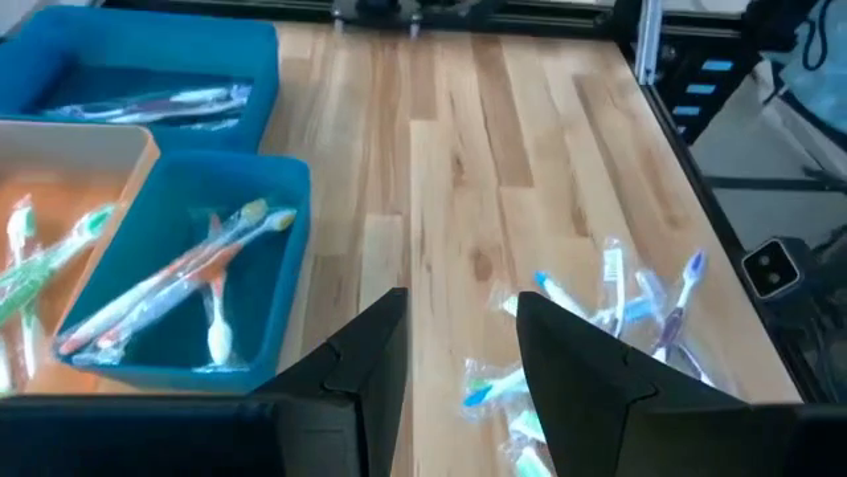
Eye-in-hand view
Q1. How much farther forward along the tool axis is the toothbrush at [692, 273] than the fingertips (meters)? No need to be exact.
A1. That'd be 0.27 meters.

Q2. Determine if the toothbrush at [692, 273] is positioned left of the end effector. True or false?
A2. False

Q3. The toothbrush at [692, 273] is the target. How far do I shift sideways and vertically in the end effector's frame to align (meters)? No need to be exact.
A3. Move 0.24 meters to the right and 0.11 meters down.

